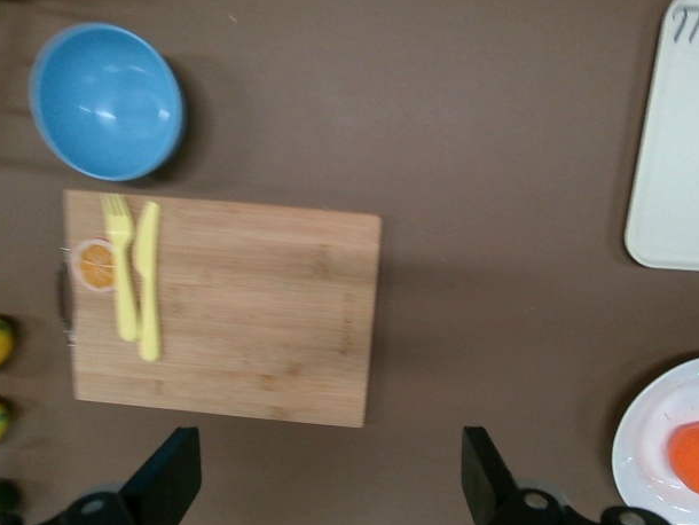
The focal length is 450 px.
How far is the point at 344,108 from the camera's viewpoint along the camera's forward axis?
451mm

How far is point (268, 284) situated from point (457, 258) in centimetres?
20.2

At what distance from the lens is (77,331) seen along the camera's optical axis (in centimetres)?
49.5

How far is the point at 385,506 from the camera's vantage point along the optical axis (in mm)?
526

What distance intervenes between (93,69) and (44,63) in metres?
0.039

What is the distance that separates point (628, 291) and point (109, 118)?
0.570 meters

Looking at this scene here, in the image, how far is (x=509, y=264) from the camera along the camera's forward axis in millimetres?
469

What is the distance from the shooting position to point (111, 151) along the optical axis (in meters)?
0.449

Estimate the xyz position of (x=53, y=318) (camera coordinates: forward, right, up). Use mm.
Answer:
(508, -336, -63)

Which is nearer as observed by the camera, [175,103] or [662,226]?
[175,103]

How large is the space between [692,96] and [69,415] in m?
0.760

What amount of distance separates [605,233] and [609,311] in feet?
0.281

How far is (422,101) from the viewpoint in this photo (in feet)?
1.461

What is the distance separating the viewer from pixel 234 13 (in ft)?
1.445

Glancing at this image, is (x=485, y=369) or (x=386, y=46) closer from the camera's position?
(x=386, y=46)

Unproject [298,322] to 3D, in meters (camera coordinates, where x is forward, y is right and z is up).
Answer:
(0.478, -0.054, -0.065)

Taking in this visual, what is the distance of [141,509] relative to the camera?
4.45 inches

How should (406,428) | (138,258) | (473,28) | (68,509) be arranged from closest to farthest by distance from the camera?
1. (68,509)
2. (473,28)
3. (138,258)
4. (406,428)

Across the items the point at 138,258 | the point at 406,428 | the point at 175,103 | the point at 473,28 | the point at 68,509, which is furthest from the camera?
the point at 406,428

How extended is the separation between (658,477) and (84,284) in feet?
2.225

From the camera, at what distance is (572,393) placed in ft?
1.607

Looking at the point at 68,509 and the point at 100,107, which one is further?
the point at 100,107

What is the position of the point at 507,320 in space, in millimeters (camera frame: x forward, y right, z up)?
(479, 172, -63)
